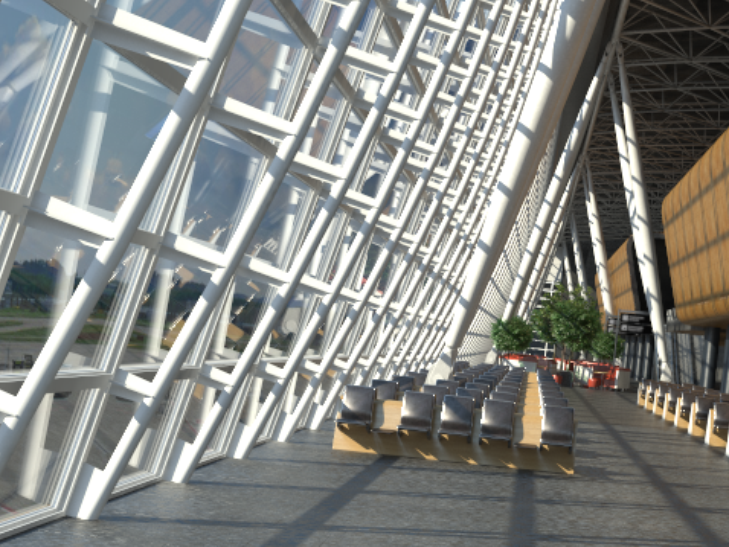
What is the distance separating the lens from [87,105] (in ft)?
27.2

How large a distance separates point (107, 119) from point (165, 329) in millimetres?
3330

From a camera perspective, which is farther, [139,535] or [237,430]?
[237,430]

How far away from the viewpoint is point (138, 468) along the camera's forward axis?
40.7 ft

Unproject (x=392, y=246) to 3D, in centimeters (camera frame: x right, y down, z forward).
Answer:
(39, -36, 1830)

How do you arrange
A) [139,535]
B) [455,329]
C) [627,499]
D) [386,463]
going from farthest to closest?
1. [455,329]
2. [386,463]
3. [627,499]
4. [139,535]

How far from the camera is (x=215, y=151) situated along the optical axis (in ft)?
37.0

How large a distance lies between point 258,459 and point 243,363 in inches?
123

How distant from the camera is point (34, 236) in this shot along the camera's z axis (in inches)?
322

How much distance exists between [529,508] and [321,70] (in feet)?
17.9

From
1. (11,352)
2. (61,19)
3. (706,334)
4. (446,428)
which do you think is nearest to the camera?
(61,19)

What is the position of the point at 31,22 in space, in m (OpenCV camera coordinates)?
(-1.71, -1.29, 7.17)

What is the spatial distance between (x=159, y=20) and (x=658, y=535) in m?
6.67

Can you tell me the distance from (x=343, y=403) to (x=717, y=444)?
1116 centimetres

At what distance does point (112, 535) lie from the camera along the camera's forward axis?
9716 millimetres

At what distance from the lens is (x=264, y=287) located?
1500 centimetres

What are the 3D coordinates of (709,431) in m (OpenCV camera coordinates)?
(6.94, 3.18, 26.48)

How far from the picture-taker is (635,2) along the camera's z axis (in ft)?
192

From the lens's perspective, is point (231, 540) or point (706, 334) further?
point (706, 334)

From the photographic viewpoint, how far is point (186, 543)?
9670mm

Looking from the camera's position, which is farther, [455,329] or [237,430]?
[455,329]

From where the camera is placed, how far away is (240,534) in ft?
33.8

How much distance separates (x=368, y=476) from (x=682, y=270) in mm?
36355
